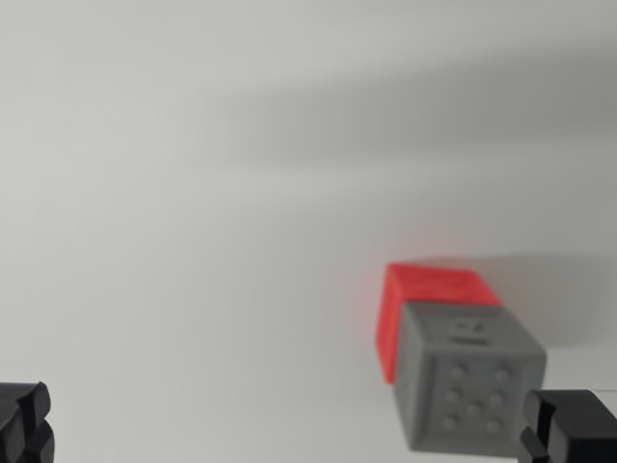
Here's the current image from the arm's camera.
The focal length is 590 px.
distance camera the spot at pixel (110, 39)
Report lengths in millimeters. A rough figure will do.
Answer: 333mm
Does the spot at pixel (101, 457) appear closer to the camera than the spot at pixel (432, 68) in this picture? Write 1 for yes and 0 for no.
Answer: 0
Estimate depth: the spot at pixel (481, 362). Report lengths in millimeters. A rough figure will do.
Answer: 264mm
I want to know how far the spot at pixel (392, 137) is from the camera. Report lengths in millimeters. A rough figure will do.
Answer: 345mm
